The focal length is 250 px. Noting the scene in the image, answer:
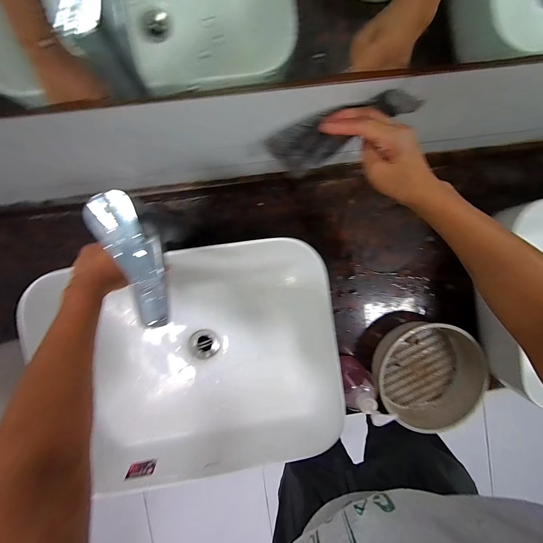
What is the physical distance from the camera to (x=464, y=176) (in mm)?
578

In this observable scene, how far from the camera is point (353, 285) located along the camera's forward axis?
1.898 feet

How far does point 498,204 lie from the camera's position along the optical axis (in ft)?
2.076

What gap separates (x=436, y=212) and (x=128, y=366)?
588 millimetres

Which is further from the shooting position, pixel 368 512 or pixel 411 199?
pixel 411 199

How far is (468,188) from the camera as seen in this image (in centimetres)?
60.5

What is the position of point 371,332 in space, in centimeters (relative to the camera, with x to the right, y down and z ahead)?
(23.3, 14.3, 58.9)

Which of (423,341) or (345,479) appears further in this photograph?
(423,341)

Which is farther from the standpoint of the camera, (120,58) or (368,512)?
(120,58)

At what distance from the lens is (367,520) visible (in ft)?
0.713

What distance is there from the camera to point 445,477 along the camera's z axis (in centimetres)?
47.9

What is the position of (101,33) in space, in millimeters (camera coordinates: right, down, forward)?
(-182, -255, 270)

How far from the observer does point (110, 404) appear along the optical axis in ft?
1.622

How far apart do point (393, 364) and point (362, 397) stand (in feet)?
0.575

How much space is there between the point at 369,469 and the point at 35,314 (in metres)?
0.716

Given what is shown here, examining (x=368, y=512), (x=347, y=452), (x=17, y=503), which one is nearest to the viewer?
(x=17, y=503)

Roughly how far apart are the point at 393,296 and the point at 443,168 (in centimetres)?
30.2

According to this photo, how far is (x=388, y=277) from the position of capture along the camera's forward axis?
0.583 meters

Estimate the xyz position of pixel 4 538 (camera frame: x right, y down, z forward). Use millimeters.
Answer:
(-184, 184, 174)

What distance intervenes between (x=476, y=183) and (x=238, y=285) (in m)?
0.603

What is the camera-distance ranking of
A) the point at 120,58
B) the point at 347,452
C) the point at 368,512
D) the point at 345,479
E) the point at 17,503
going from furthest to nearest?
the point at 347,452
the point at 345,479
the point at 120,58
the point at 368,512
the point at 17,503

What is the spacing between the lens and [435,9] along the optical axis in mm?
300

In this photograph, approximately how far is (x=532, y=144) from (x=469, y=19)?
27.1 centimetres
